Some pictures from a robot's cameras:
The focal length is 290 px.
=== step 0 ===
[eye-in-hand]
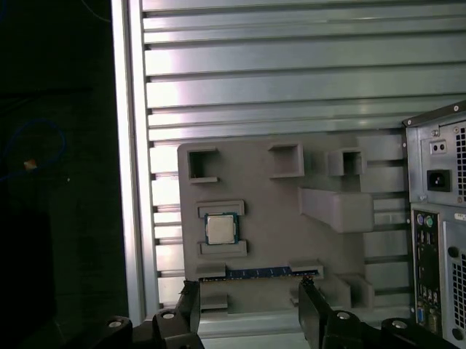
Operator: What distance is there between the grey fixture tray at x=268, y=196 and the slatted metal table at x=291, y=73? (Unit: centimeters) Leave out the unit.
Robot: 15.5
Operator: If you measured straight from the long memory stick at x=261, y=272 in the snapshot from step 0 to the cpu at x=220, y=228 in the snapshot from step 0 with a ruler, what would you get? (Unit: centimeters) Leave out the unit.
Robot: 7.1
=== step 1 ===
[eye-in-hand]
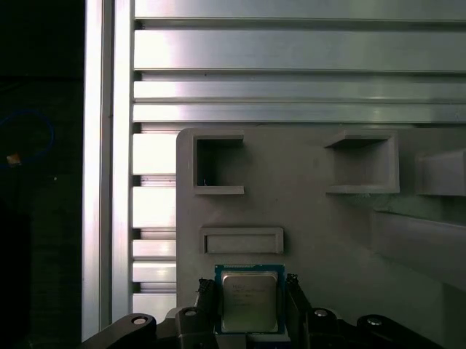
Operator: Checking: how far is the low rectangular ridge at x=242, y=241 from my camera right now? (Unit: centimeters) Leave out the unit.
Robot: 20.0
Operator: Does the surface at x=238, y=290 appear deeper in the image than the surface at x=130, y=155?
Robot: no
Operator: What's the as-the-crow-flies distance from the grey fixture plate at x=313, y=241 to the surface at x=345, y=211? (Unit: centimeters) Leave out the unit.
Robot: 3.2
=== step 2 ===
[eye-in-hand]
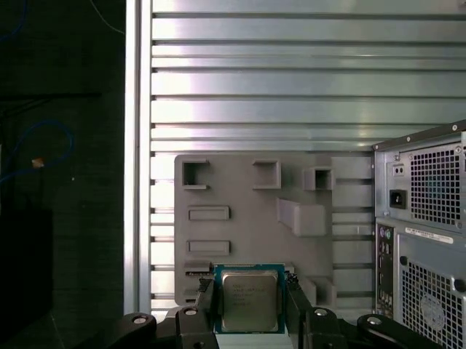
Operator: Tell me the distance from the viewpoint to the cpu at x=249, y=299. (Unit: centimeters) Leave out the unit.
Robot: 14.9
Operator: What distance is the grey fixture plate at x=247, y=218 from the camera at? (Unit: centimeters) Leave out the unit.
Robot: 39.7
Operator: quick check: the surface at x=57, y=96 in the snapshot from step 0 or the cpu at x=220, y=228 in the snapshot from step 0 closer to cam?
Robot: cpu at x=220, y=228 in the snapshot from step 0
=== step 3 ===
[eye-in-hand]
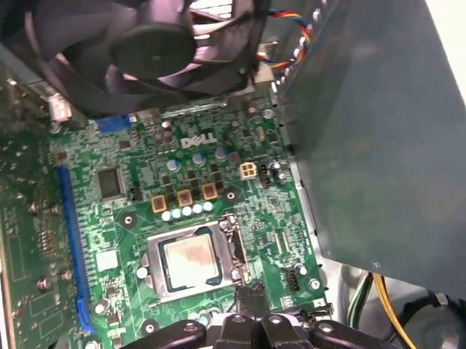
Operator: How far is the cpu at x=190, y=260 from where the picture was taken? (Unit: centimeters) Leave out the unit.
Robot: 19.7
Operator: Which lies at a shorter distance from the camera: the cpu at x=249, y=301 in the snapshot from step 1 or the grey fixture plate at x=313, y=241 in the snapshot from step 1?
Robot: cpu
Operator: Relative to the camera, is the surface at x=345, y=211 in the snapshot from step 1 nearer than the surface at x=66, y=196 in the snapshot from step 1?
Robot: yes
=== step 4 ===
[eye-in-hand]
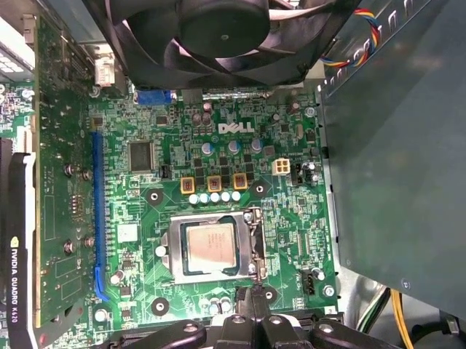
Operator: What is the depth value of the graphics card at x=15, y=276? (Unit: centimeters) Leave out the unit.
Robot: 12.5
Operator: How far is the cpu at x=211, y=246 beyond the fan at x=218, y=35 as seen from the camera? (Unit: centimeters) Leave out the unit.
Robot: 8.0
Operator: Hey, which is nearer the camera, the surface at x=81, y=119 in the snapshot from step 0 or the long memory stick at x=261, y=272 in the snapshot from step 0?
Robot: long memory stick at x=261, y=272 in the snapshot from step 0
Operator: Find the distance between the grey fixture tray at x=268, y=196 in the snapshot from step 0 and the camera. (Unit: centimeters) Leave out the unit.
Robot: 34.6
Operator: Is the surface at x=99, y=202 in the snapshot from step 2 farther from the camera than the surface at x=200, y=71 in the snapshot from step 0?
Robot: yes
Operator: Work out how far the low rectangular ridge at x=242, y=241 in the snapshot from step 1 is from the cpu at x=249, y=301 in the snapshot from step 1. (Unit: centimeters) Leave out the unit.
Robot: 5.6
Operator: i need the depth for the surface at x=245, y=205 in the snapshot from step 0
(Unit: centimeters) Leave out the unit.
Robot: 34.6
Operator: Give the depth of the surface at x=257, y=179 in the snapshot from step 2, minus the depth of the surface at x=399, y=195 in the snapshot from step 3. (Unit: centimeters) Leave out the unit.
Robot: 28.0
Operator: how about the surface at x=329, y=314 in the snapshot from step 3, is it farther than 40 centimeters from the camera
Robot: no
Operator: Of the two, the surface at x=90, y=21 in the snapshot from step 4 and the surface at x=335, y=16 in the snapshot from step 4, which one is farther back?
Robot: surface at x=90, y=21 in the snapshot from step 4
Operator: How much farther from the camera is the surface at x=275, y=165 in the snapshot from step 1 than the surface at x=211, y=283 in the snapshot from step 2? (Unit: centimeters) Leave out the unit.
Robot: 6.4
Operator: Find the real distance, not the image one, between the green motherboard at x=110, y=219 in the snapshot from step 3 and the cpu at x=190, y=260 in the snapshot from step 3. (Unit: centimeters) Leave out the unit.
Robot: 6.5
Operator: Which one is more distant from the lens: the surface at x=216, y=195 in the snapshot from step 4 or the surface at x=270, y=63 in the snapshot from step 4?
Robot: surface at x=216, y=195 in the snapshot from step 4
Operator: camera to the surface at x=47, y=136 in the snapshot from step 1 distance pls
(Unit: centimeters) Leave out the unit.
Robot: 105.9
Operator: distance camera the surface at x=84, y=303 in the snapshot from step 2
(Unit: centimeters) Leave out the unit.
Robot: 122.0
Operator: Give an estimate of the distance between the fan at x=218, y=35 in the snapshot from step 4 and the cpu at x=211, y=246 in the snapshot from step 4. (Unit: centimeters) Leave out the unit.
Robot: 13.2
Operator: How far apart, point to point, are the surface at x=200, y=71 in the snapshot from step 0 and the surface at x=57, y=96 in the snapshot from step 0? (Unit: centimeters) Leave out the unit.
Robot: 110.4
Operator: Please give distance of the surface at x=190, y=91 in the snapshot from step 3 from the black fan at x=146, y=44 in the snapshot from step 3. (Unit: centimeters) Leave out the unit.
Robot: 5.5
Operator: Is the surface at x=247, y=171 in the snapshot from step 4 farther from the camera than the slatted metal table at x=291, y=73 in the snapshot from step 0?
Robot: no
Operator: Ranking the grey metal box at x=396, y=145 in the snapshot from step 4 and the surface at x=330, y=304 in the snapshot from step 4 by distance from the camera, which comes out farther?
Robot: surface at x=330, y=304 in the snapshot from step 4
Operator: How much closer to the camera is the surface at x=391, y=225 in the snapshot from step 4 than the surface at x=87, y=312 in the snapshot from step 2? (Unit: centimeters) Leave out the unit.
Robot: 106.6
